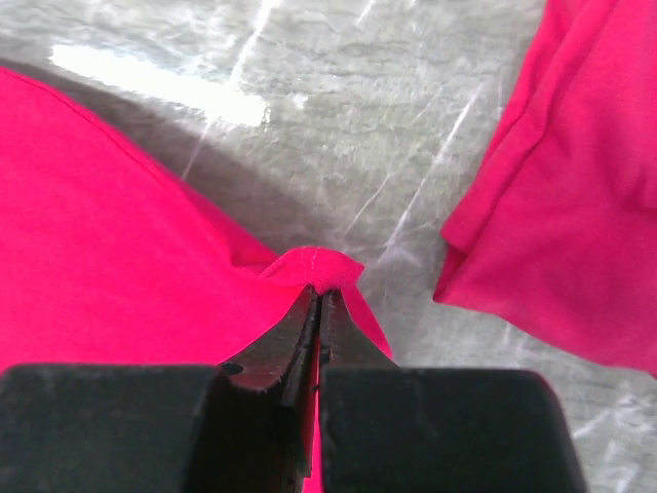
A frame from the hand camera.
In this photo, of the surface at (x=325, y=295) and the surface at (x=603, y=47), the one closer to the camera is the surface at (x=325, y=295).
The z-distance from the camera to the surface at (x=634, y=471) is 26.0 centimeters.
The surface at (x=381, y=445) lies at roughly 3.0 centimeters from the camera.
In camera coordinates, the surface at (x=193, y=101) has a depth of 21.3 centimeters.
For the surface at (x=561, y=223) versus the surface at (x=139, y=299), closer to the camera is the surface at (x=561, y=223).
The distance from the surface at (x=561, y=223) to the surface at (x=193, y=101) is 19.9 centimeters.
